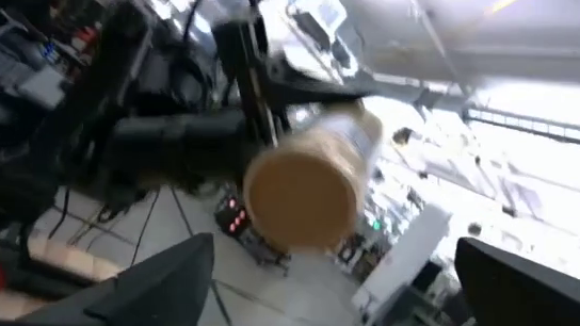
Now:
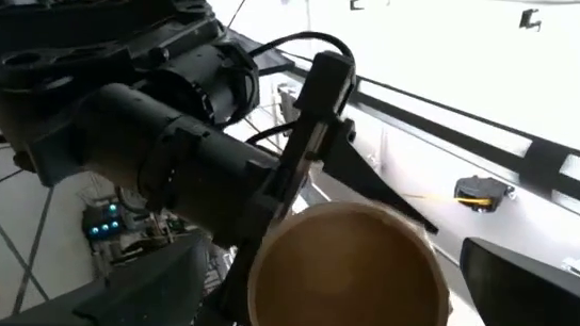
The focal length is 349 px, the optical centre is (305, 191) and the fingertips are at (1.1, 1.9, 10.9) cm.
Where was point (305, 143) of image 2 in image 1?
[252, 91]
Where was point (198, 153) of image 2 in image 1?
[190, 140]
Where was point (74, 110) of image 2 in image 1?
[105, 160]
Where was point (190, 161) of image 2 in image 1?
[190, 149]
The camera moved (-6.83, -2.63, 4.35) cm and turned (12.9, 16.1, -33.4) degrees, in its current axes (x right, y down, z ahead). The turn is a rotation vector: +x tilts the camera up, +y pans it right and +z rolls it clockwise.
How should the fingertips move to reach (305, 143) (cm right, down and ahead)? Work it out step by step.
In image 1: (252, 91)
Lens distortion: small
Corrected for the turn = (252, 91) rotated by (-12.9, -16.1, 33.4) degrees = (200, 124)
Disparity in x = 200 - 305 = -105 px
Pixels from centre = 200 - 305 = -105 px
Depth = (focal length * move right - pixels from centre * move ahead) / disparity = (349 * (-6.83) - (-105) * 4.35) / (-105) = (-2383.67 - (-456.75)) / (-105) = -1926.92 / (-105) = 18.4 cm
Right of the camera = (x - centre x) * depth / focal length = (305 - 305) * 18.4 / 349 = 0.0 cm
Down from the camera = (y - centre y) * depth / focal length = (143 - 191) * 18.4 / 349 = -2.5 cm
From the fingertips = (right, down, depth) - fingertips = (0.0, -2.5, 18.4) - (1.1, 1.9, 10.9) = (-1.1, -4.4, 7.5) cm
Between the fingers? no
